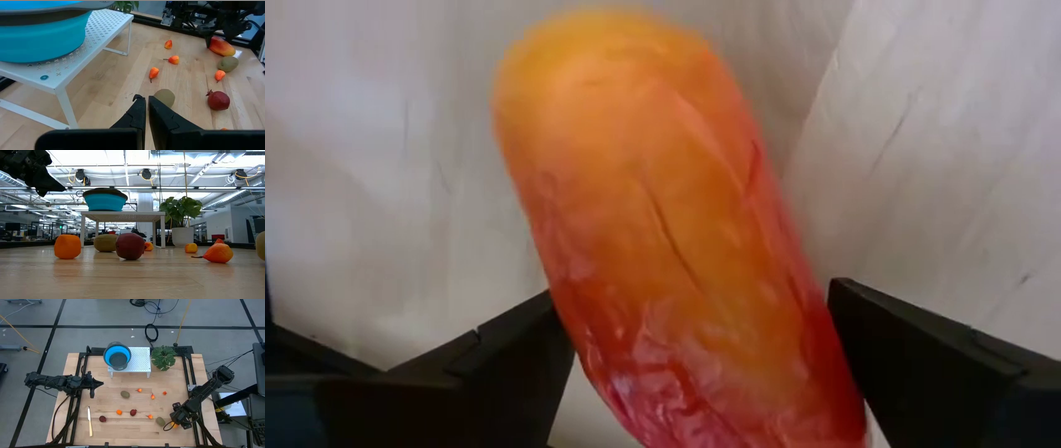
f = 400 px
According to the wrist camera, the oblong red-orange-yellow fruit seen at (663, 249) sits relative to the claw's center line at 2.5 centimeters up.
I need to move sideways to line up with the oblong red-orange-yellow fruit seen at (663, 249), and the move is 1.1 centimeters left.
Along the camera's viewing axis, the oblong red-orange-yellow fruit seen at (663, 249) is 7.6 centimeters out.
